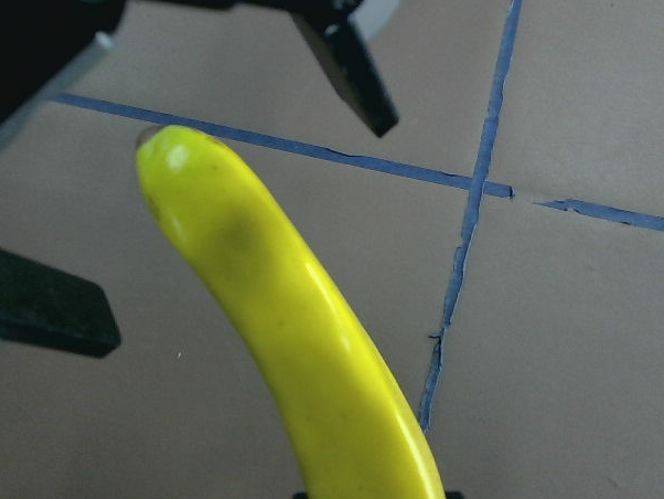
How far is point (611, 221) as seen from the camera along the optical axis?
0.336 meters

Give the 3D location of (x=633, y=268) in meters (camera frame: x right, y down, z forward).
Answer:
(0.191, 0.012, 0.324)

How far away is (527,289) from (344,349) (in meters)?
0.228

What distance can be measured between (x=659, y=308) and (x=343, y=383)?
0.271m

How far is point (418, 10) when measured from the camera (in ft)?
1.372

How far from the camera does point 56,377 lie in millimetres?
334

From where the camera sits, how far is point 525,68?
387 mm

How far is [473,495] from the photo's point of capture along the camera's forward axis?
0.938 feet

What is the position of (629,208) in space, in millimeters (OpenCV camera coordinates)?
(197, -28, 339)

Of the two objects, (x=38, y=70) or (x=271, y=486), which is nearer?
(x=38, y=70)

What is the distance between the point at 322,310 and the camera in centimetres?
13.5

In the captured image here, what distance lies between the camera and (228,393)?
1.047 feet

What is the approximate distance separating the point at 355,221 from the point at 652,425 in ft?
0.703

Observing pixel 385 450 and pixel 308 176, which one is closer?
pixel 385 450

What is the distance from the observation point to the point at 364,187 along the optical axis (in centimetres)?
36.3

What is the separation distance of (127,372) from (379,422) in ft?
0.830

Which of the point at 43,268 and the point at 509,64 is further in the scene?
the point at 509,64

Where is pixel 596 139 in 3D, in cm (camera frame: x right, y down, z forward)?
(18.6, -7.8, 35.9)

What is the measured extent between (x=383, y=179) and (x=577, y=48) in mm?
186

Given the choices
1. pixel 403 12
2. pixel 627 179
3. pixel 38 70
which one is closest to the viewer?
pixel 38 70

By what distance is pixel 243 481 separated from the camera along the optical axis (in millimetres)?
299

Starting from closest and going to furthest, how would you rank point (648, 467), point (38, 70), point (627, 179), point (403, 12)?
1. point (38, 70)
2. point (648, 467)
3. point (627, 179)
4. point (403, 12)

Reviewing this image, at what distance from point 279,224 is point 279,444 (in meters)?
0.201
